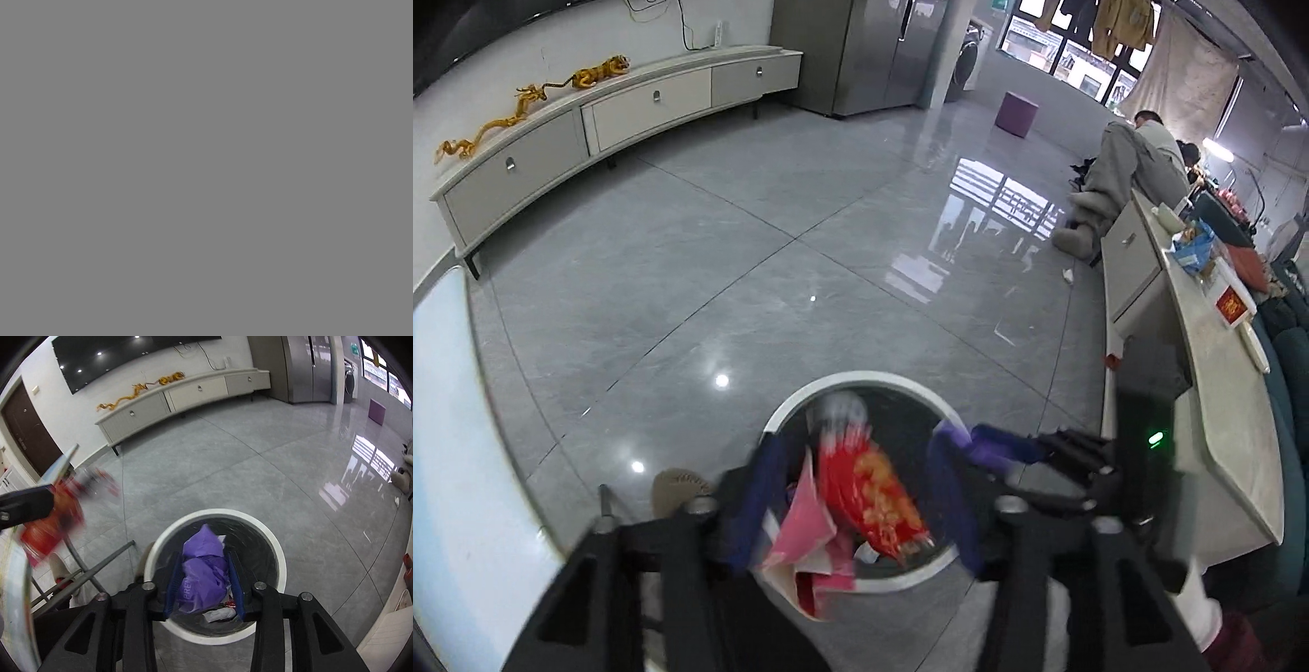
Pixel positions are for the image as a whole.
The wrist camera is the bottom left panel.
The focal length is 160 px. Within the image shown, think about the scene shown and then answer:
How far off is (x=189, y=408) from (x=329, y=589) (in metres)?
1.606

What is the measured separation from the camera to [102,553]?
25.84 inches

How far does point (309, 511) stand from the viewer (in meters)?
0.545

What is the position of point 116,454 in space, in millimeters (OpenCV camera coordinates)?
(-846, -586, 1278)

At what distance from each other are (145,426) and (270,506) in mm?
1238

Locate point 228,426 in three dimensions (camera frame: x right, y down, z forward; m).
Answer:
(0.184, -0.684, 1.067)

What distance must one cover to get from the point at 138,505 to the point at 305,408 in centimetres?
182.6

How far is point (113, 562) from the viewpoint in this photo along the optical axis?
61.2 centimetres

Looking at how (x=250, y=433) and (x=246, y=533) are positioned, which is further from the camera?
(x=250, y=433)

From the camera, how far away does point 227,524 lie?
32.4cm

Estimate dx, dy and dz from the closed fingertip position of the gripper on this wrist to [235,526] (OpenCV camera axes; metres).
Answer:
(0.063, -0.017, 0.185)

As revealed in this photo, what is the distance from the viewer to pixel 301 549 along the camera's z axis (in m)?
0.477

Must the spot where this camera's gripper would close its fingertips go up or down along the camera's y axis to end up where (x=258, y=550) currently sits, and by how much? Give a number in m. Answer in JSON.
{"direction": "down", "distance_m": 0.032}

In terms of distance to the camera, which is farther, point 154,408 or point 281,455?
point 154,408

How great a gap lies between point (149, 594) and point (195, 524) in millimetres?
255

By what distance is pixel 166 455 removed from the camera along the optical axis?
995mm

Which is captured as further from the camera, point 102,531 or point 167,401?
point 167,401

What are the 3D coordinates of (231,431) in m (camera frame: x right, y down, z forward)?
(0.194, -0.603, 1.010)

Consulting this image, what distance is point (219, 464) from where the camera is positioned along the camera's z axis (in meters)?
0.815

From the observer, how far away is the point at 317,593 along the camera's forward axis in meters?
0.376

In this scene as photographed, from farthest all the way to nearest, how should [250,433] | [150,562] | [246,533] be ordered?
[250,433] → [246,533] → [150,562]

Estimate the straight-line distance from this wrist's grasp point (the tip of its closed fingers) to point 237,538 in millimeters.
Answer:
235

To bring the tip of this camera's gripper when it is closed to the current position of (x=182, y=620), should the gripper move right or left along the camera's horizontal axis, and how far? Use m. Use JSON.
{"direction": "left", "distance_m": 0.040}

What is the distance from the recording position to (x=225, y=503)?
2.168ft

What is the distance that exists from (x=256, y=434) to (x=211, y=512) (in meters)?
0.876

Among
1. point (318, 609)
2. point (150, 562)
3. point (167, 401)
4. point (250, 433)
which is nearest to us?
point (318, 609)
